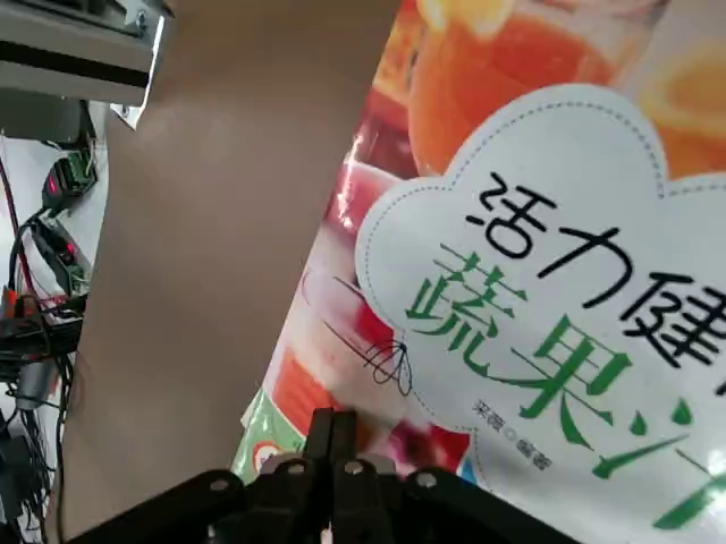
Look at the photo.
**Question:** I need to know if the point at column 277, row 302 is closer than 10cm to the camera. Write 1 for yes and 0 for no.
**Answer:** 0

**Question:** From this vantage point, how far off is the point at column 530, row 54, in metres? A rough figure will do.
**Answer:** around 0.10m

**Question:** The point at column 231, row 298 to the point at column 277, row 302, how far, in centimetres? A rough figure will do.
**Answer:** around 4cm

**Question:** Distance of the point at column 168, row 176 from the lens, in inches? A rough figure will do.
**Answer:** around 11in

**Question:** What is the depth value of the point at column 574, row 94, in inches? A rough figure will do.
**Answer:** around 4in

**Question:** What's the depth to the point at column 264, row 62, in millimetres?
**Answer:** around 224mm

